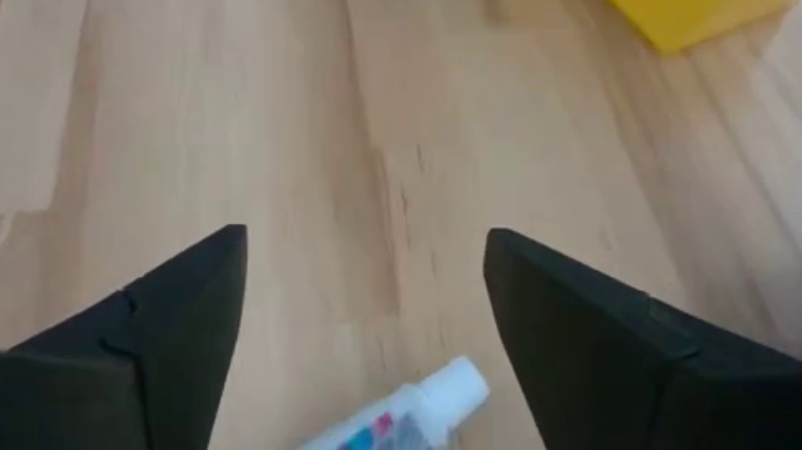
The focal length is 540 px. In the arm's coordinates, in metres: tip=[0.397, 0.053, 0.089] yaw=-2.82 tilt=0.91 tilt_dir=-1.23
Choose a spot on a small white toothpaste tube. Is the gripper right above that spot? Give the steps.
Small white toothpaste tube: at (409, 422)
Going straight down, the gripper lands at: (364, 352)
Gap right in the picture ≈ 0.013 m
Gap up in the picture ≈ -0.024 m
Picture right, in the arm's axes = (cos(yaw), sin(yaw)) = (cos(-2.82), sin(-2.82)) = (-0.949, -0.316)
Picture up, in the arm's axes = (-sin(yaw), cos(yaw)) = (0.316, -0.949)
Move = gap right · picture right + gap up · picture up = 0.013 · (-0.949, -0.316) + (-0.024) · (0.316, -0.949) = (-0.020, 0.019) m
Goal = tip + move = (0.397, 0.053) + (-0.020, 0.019) = (0.377, 0.072) m
Distance to move = √((-0.020)² + 0.019²) = 0.028 m
Lined up (within 0.02 m)? 0.028 ≥ 0.02, so no
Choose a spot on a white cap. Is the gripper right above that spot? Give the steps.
White cap: at (454, 389)
Going straight down, the gripper lands at: (364, 352)
Gap right in the picture ≈ 0.028 m
Gap up in the picture ≈ -0.015 m
Picture right, in the arm's axes = (cos(yaw), sin(yaw)) = (cos(-2.82), sin(-2.82)) = (-0.949, -0.316)
Picture up, in the arm's axes = (-sin(yaw), cos(yaw)) = (0.316, -0.949)
Move = gap right · picture right + gap up · picture up = 0.028 · (-0.949, -0.316) + (-0.015) · (0.316, -0.949) = (-0.031, 0.005) m
Goal = tip + move = (0.397, 0.053) + (-0.031, 0.005) = (0.366, 0.058) m
Distance to move = √((-0.031)² + 0.005²) = 0.031 m
Lined up (within 0.02 m)? 0.031 ≥ 0.02, so no
